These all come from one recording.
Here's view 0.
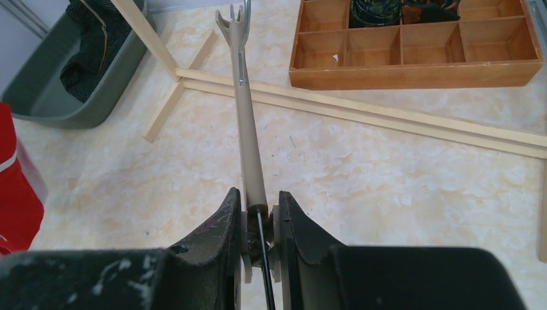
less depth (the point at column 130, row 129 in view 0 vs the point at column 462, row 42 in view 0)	the point at column 462, row 42 in view 0
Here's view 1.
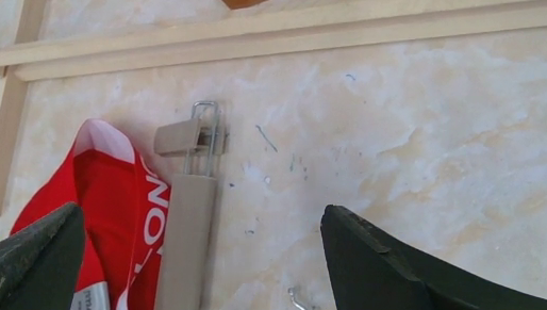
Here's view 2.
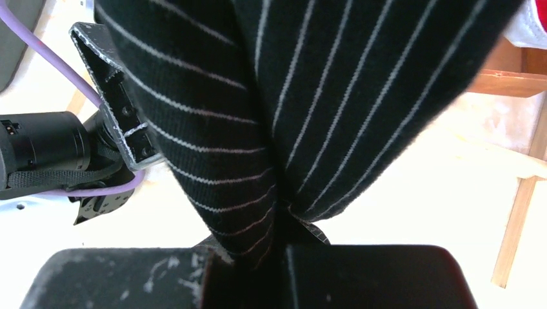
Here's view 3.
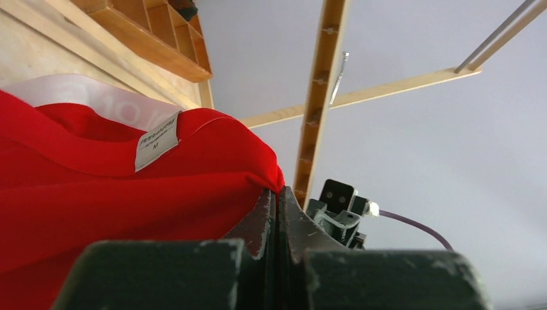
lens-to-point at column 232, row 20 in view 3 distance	72cm
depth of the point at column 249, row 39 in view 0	58cm
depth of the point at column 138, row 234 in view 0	44cm
